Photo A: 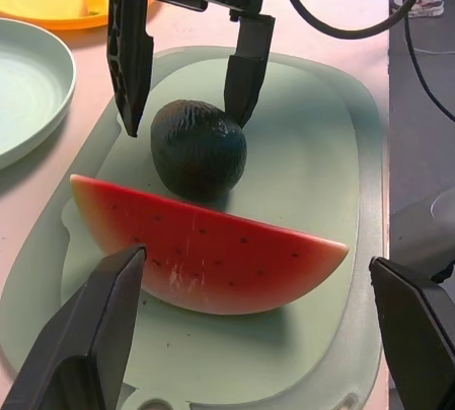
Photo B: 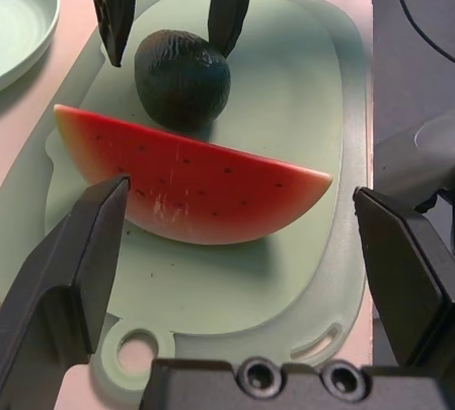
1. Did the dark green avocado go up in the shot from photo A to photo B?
yes
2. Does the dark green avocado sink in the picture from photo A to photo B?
no
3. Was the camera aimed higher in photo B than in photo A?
no
